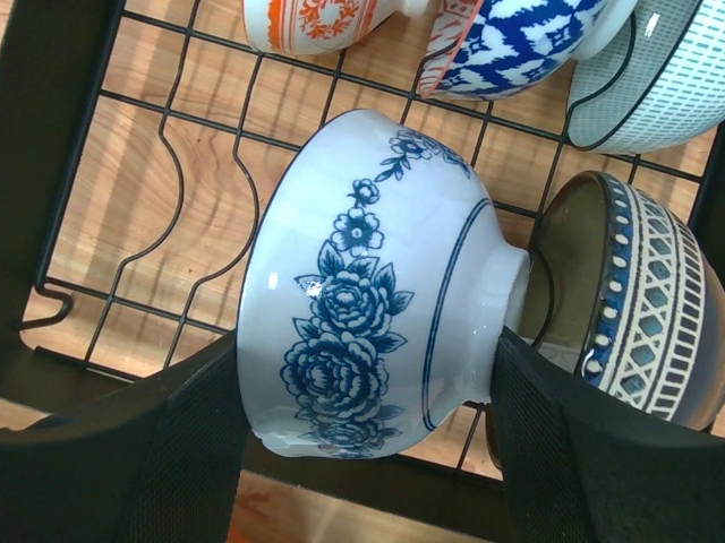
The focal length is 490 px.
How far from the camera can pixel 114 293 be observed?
232 mm

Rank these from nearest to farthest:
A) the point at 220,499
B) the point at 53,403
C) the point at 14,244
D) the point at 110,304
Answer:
1. the point at 220,499
2. the point at 53,403
3. the point at 14,244
4. the point at 110,304

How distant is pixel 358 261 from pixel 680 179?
0.663 feet

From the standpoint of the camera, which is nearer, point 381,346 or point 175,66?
point 381,346

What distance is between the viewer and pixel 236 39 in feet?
0.803

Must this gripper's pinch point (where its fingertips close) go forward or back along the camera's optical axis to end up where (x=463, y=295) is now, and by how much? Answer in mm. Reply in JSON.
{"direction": "back", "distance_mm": 30}

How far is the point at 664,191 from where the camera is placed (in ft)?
0.758

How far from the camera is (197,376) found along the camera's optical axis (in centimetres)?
10.1

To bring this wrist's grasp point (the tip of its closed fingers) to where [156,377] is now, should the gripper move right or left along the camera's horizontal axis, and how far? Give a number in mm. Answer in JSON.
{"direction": "left", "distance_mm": 46}

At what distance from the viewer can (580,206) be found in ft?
0.525

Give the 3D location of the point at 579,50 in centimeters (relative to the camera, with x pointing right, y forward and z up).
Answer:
(8.0, 17.2, 8.1)

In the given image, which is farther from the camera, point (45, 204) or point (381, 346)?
point (45, 204)

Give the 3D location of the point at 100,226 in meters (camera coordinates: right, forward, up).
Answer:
(-0.132, 0.254, 0.023)

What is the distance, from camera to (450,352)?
11.9cm

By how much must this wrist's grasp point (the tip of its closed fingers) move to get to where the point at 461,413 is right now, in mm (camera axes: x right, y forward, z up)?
(46, 93, -53)

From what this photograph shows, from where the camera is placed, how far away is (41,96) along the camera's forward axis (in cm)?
20.1

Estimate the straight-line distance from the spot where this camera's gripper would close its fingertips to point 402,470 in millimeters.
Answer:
95

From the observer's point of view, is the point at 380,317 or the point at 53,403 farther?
the point at 53,403

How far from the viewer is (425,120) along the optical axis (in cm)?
23.9

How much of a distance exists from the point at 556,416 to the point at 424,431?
0.182 feet

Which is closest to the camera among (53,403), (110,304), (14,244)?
(53,403)

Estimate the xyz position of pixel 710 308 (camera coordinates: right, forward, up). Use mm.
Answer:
(99, 131, -10)

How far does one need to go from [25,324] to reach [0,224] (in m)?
0.053

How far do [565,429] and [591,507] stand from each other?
0.042 ft

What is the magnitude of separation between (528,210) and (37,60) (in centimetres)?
21.4

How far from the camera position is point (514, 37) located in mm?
146

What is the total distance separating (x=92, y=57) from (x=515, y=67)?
18.1 cm
